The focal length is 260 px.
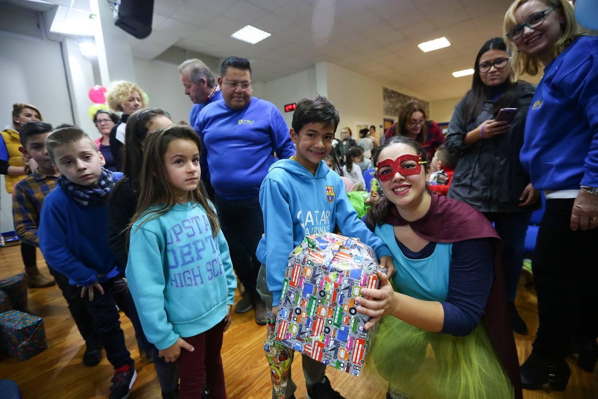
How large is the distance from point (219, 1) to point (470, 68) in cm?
941

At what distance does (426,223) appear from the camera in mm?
1106

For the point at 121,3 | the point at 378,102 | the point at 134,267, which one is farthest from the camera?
the point at 378,102

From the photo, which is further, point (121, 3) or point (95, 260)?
point (121, 3)

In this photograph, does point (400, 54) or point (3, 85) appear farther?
point (400, 54)

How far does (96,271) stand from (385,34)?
7.44 meters

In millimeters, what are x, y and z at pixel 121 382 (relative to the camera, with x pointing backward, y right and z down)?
(-1585, -1086, 1120)

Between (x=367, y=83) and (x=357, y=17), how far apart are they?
15.6ft

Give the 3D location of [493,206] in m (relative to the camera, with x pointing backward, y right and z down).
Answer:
(-1.73, 1.29, 0.05)

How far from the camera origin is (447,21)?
6.01 m

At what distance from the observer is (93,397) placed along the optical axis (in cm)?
164

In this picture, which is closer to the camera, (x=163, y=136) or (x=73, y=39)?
(x=163, y=136)

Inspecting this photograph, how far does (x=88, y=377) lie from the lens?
71.3 inches

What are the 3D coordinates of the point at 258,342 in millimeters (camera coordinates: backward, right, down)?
(-2012, -316, 1108)

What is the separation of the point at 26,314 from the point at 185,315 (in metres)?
2.13

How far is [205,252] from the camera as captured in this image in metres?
1.18

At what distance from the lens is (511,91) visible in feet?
5.46

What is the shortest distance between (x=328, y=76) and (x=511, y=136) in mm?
7468

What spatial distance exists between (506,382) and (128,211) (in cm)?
183

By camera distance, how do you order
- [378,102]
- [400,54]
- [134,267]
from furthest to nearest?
1. [378,102]
2. [400,54]
3. [134,267]

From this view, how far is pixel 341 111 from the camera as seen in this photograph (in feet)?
28.6

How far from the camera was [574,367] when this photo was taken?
161 centimetres

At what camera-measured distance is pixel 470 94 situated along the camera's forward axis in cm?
184
